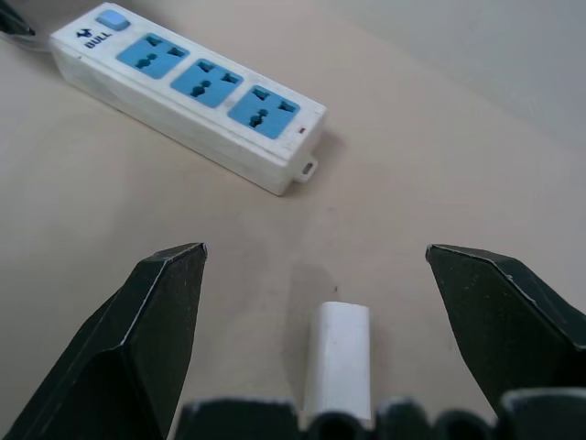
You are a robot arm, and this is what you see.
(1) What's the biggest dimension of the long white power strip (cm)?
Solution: ~18.0 centimeters
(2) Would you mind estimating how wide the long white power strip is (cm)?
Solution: ~6.2 centimeters
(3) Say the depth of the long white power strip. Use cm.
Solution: ~21.2 centimeters
